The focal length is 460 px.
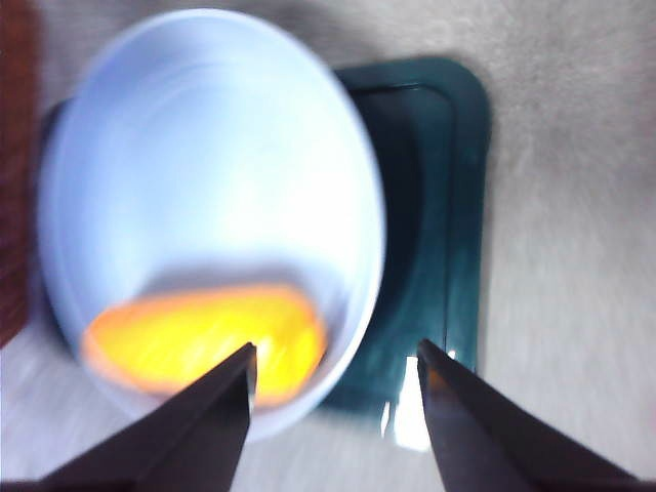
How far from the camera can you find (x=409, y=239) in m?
0.20

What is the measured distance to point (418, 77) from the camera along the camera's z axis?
0.628 ft

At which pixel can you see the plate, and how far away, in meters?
(206, 154), 0.244 meters

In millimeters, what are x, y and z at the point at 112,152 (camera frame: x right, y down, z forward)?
(-127, -52, 263)

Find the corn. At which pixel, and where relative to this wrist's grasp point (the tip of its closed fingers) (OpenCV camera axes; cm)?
(200, 343), offset (-5.9, 1.3, 7.5)

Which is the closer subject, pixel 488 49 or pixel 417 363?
pixel 417 363

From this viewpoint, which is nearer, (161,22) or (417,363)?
(417,363)

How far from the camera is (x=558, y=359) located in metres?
0.18

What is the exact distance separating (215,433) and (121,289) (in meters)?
0.21

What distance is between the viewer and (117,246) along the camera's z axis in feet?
0.89

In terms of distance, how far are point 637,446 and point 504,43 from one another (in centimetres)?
16.1

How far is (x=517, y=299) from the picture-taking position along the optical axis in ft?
0.61

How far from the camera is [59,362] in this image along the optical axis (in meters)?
0.31

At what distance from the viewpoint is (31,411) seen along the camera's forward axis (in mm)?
322

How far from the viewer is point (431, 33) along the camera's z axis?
194 mm

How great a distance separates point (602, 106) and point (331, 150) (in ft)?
0.35

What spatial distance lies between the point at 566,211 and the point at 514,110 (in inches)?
1.75

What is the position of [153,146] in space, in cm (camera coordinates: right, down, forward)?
(-10.1, -5.4, 25.6)
